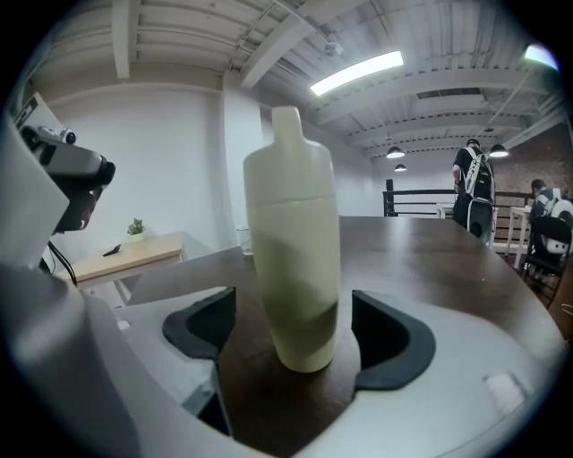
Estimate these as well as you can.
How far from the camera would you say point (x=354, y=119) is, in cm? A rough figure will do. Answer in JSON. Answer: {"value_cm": 267}
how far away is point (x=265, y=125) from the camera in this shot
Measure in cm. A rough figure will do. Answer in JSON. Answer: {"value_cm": 179}
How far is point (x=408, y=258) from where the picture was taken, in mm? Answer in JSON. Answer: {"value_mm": 261}
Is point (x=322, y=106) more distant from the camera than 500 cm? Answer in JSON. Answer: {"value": false}
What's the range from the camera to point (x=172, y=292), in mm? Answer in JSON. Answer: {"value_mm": 218}
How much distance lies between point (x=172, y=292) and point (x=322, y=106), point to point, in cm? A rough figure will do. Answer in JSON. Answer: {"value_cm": 344}
